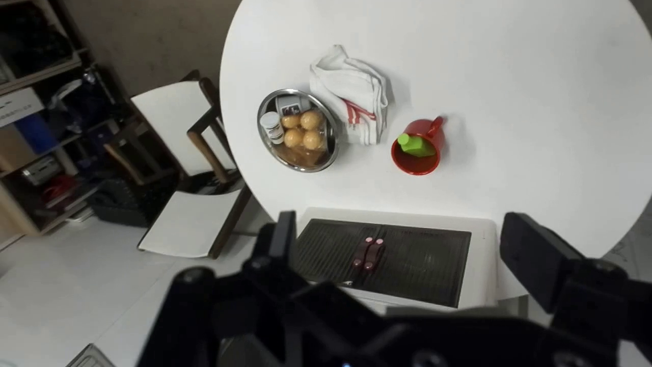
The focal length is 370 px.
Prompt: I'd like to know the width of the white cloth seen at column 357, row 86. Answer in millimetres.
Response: Approximately 124 mm

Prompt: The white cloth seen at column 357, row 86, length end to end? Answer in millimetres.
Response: Approximately 194 mm

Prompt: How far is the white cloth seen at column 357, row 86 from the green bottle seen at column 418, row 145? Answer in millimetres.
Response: Approximately 162 mm

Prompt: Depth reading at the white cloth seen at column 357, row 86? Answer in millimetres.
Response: Approximately 715 mm

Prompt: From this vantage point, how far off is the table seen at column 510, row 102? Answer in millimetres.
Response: Approximately 679 mm

